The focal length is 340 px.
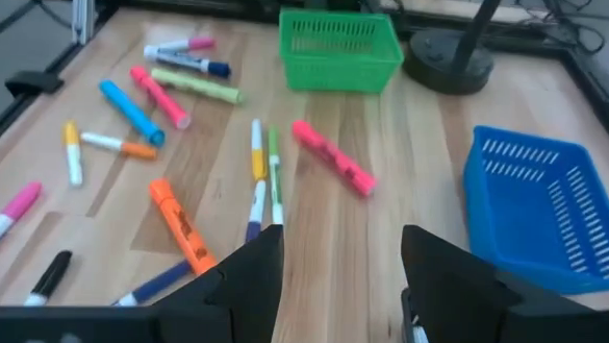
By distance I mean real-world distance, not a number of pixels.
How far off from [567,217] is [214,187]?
35.1 centimetres

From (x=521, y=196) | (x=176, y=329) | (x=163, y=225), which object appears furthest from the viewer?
(x=521, y=196)

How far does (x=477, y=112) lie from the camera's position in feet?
1.459

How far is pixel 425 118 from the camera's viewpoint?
0.430m

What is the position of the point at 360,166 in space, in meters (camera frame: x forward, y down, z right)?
(0.372, -0.006, 0.062)

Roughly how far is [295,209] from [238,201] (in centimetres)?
5.5

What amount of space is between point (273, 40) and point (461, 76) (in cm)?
27.8

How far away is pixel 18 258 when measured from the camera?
28.2 centimetres

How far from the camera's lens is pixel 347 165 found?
353mm

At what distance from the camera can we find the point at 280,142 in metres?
0.387

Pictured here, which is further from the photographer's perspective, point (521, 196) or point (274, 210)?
point (521, 196)

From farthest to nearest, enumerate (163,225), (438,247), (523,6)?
(523,6) → (163,225) → (438,247)

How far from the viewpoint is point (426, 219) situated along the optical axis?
333mm

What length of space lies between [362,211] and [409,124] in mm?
149

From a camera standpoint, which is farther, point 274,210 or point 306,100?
point 306,100

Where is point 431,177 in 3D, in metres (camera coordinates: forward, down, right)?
(0.367, 0.007, 0.140)

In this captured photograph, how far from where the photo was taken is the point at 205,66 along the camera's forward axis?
1.471 ft

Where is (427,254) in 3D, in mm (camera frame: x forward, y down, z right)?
(85, 21, 31)

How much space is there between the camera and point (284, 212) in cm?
32.8

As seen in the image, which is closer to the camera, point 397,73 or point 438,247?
point 438,247

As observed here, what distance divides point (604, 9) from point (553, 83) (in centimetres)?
316.0

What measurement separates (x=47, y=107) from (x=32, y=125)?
0.098ft

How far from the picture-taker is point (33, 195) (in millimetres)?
315
